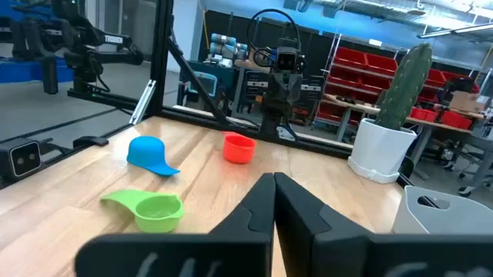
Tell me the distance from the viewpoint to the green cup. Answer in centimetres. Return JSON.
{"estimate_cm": 34.1}

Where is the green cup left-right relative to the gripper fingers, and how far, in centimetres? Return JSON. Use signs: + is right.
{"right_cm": -13.6}

